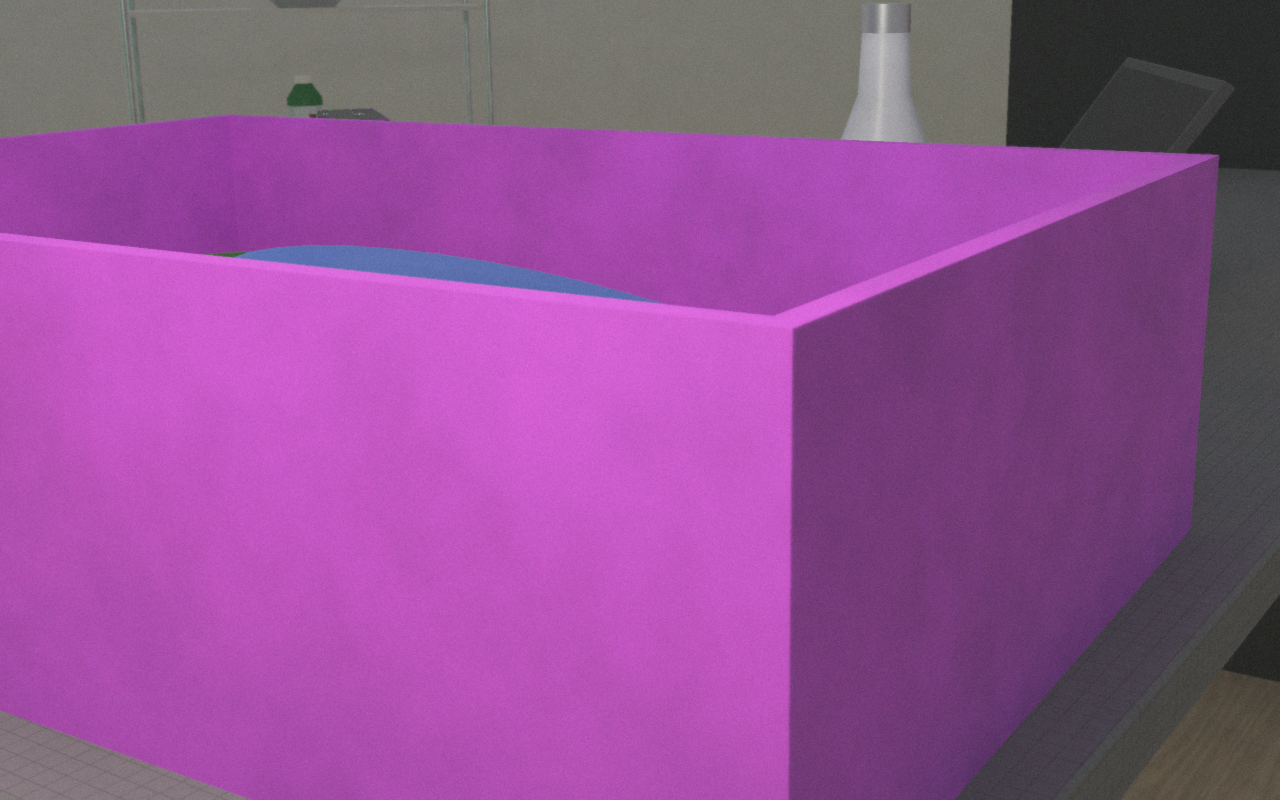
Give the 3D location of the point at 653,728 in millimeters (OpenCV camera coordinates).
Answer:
(3, 83, 402)

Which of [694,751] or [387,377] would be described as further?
[387,377]

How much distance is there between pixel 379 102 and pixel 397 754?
3610 millimetres

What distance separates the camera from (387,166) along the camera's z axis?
36.24 inches

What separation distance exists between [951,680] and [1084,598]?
0.440 ft

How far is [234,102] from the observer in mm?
4167

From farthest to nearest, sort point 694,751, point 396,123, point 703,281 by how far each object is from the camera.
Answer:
1. point 396,123
2. point 703,281
3. point 694,751

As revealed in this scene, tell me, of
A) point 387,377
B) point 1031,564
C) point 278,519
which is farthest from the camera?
point 1031,564

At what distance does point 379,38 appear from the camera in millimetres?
3874

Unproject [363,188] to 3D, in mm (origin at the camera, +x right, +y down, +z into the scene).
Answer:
(-163, -125, 934)

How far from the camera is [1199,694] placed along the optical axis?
61.9cm

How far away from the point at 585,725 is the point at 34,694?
0.24 meters

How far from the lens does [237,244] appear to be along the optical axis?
3.280 feet

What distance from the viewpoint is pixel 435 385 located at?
41.6 cm

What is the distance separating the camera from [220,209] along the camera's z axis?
3.229 feet

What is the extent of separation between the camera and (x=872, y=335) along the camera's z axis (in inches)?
15.47

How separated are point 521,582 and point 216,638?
0.13 meters

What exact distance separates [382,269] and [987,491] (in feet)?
0.99

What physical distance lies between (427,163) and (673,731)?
565 millimetres

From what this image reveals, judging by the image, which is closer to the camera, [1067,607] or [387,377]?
[387,377]

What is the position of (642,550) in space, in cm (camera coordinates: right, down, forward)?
(0.1, 3.7, 39.2)

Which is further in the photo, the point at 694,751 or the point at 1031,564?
the point at 1031,564

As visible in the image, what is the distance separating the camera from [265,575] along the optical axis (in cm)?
46.9
